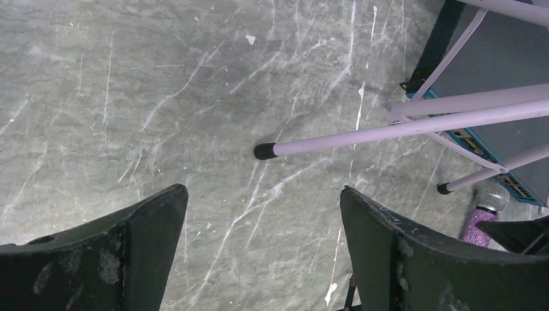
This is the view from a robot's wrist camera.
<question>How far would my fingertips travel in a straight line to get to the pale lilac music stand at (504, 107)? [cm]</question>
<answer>approx. 20.6 centimeters</answer>
